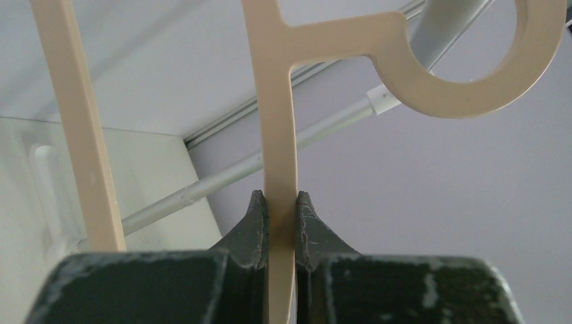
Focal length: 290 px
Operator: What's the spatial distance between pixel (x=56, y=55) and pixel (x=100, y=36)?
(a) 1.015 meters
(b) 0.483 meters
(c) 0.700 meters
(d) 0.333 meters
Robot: d
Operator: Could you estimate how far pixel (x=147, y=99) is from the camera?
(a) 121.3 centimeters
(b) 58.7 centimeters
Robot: b
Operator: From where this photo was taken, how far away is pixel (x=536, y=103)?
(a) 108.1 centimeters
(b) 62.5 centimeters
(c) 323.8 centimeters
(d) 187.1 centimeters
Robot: b
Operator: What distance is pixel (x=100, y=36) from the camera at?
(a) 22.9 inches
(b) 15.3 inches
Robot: b
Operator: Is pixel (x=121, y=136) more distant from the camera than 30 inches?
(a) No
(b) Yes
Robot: a
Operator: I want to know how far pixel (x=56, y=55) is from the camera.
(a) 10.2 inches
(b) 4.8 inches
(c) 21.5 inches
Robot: b
